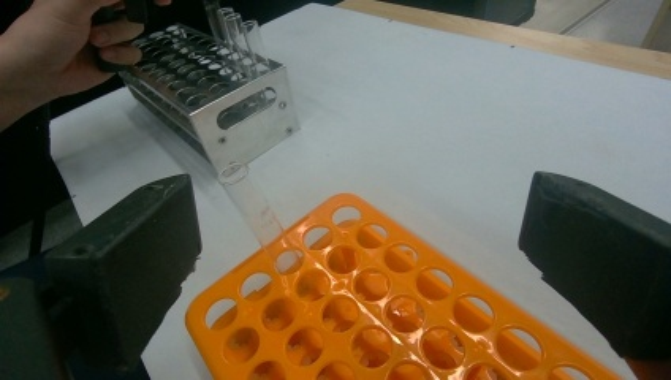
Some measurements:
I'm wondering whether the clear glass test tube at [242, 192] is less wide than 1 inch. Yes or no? Yes
